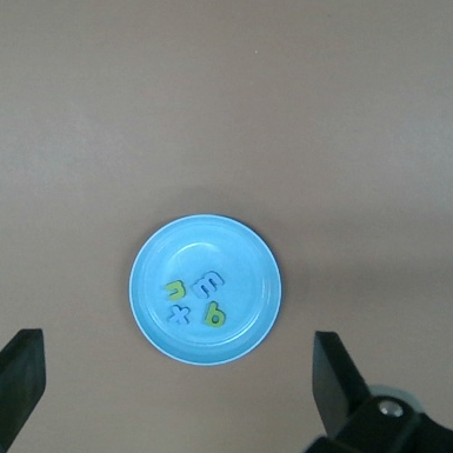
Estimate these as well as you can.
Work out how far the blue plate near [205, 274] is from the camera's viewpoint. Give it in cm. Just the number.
61.9
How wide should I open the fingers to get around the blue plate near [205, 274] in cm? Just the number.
19.9
